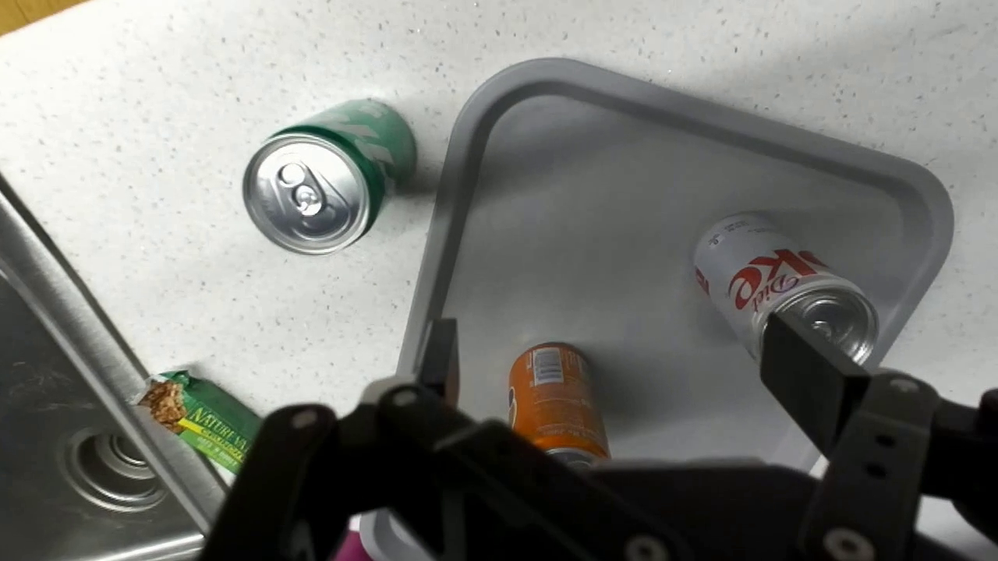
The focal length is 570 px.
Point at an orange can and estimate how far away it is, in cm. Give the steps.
Location: (555, 393)
Endpoints: (508, 414), (593, 398)
Apparent span = sqrt((593 - 508)**2 + (414 - 398)**2) = 86 px
Physical span ~ 5.2 cm
Depth = focal length * physical span / apparent span = 570 * 5.2 / 86 = 34.5 cm
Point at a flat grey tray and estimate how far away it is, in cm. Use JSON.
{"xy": [592, 156], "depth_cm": 33.7}
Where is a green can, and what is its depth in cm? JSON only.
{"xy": [379, 140], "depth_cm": 26.8}
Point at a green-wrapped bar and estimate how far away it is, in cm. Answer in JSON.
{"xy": [206, 420], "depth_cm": 38.6}
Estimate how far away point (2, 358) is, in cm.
49.3
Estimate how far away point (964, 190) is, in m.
0.347
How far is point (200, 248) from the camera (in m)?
0.363
